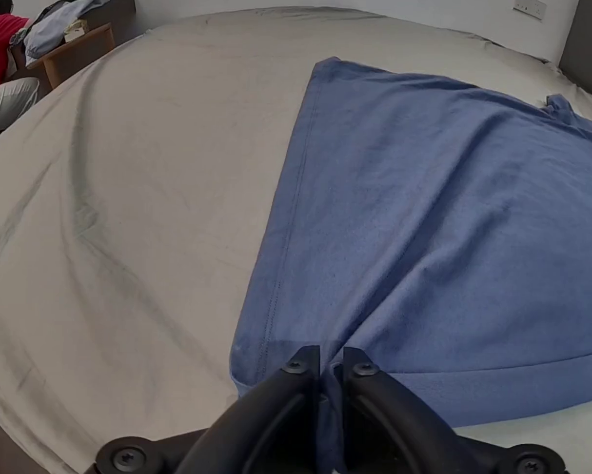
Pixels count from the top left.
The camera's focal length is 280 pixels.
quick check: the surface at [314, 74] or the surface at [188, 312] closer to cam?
surface at [188, 312]

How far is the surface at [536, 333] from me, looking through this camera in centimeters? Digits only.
13.6

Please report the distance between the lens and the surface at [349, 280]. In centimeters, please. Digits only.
17.5

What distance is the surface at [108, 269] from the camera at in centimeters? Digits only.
18.7

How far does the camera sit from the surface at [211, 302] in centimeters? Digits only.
17.2

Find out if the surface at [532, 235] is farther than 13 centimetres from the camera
yes

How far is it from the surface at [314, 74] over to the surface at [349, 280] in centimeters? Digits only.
34.4

